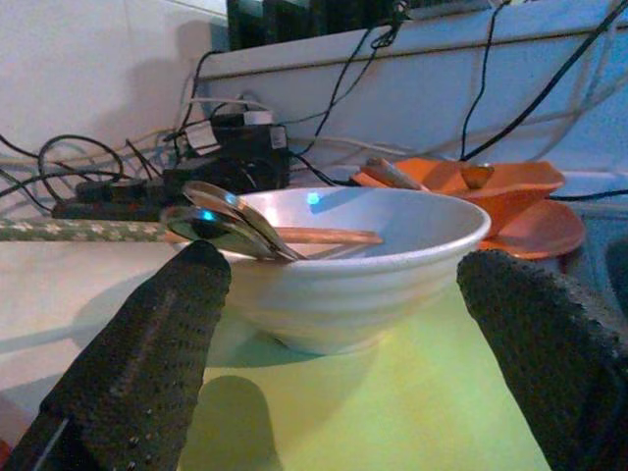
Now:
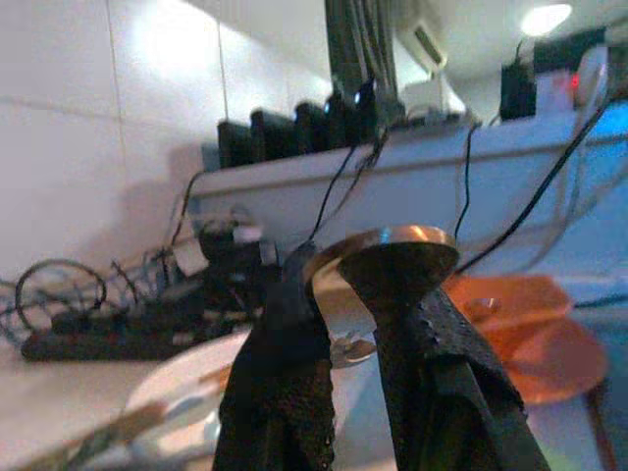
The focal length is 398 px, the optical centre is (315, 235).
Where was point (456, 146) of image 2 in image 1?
[479, 26]
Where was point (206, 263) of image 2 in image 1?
[218, 145]
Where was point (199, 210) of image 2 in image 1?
[209, 93]
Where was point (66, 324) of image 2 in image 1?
[89, 194]
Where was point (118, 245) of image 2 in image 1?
[130, 125]
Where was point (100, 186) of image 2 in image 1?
[108, 62]
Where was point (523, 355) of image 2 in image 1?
[514, 231]
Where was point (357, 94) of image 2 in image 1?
out of view
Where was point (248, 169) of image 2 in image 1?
[259, 49]
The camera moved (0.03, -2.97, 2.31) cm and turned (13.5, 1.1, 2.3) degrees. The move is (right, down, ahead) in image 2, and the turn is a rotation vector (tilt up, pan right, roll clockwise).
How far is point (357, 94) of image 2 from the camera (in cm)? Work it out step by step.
Same point in image 1: out of view, so can't triangulate
Estimated depth ≈ 65.0 cm
